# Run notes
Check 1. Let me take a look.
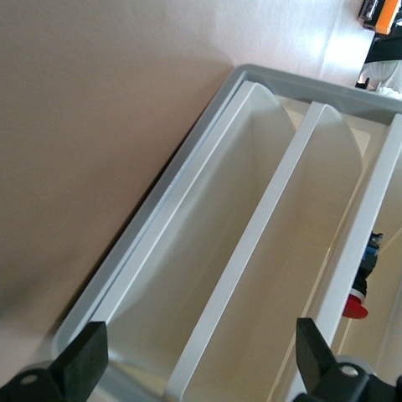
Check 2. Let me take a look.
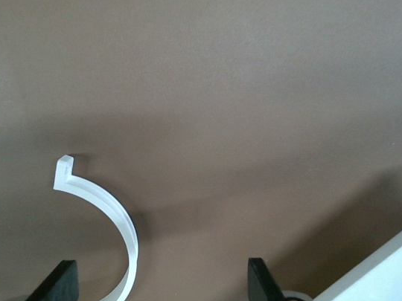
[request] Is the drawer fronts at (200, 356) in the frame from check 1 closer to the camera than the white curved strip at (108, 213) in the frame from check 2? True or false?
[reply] true
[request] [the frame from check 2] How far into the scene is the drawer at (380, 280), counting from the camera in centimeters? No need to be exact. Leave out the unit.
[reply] 23
